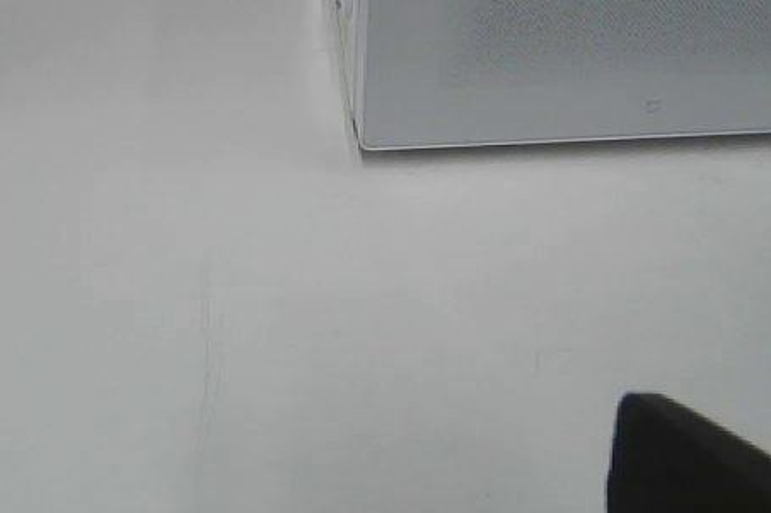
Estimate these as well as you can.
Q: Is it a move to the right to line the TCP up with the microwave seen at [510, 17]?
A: yes
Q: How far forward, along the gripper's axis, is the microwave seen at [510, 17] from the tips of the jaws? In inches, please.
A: 14.9 inches ahead.
